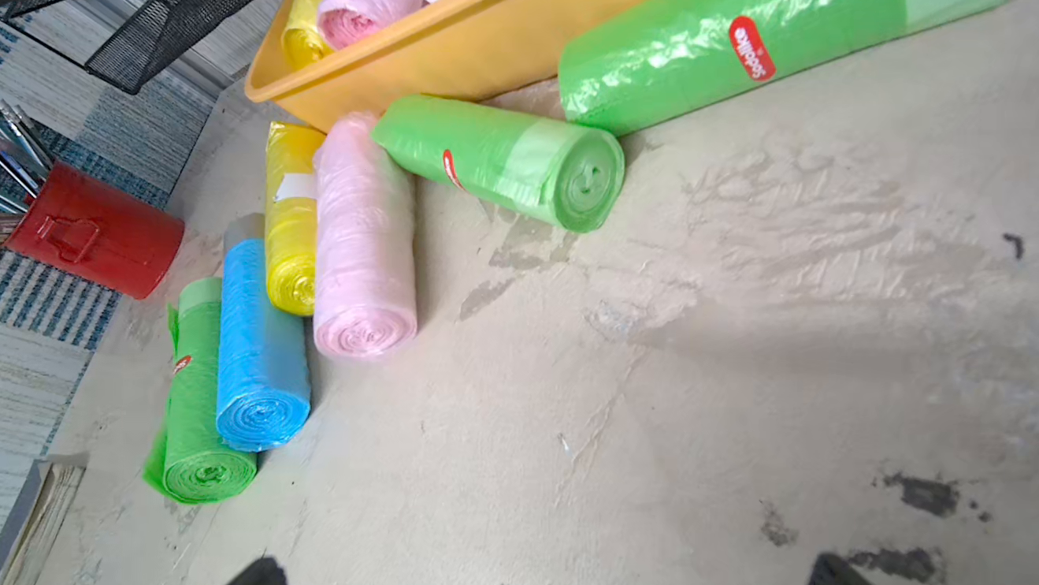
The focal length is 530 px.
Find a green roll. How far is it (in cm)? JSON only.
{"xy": [548, 168], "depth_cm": 21.0}
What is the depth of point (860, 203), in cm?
17.6
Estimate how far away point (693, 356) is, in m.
0.188
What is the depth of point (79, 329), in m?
0.642
